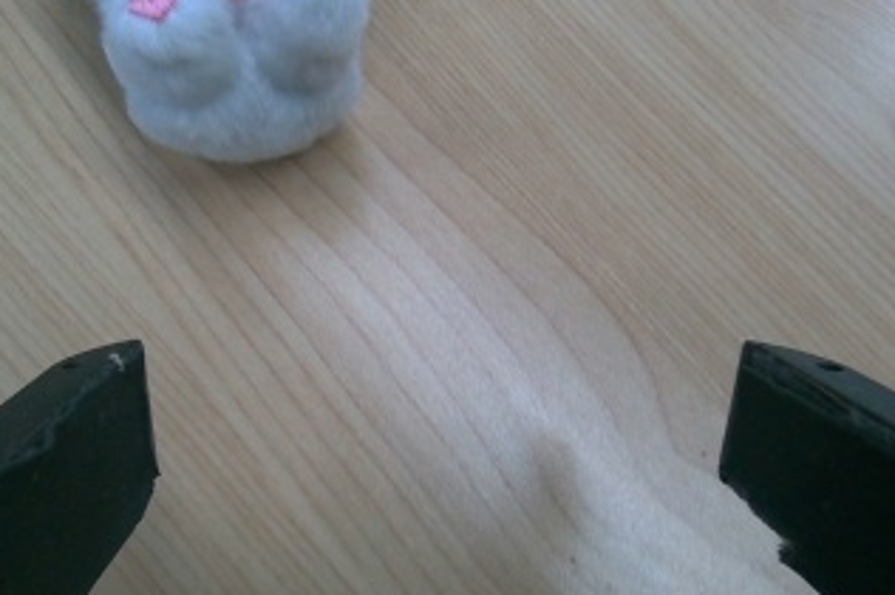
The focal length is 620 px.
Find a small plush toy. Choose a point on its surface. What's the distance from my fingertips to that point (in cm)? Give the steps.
Where the fingertips would meet: at (429, 375), depth ≈ 11.2 cm
Small plush toy: at (233, 60), depth ≈ 11.8 cm
Ahead = object depth - fingertip depth = 11.8 - 11.2 = 0.6 cm
Right of the fingertips ≈ -3.7 cm
Down from the fingertips ≈ -6.0 cm
Straight-line distance = √(ahead² + right² + down²) = √(0.6² + (-3.7)² + (-6.0)²) = 7.1 cm
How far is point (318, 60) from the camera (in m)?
0.12
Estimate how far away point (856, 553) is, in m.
0.07
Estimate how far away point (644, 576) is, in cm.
12.9
